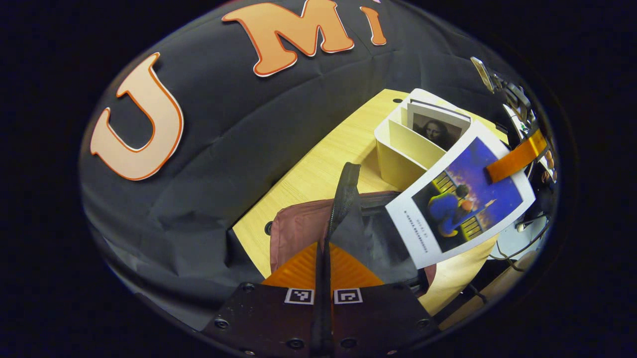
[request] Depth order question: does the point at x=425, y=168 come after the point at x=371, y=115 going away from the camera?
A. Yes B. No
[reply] B.
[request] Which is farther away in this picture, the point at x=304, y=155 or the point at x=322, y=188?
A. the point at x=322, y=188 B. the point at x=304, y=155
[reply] B.
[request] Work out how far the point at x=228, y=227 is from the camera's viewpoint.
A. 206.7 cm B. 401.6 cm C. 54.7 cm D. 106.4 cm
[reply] C.
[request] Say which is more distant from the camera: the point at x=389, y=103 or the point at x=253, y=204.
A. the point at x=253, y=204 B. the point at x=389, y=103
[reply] B.
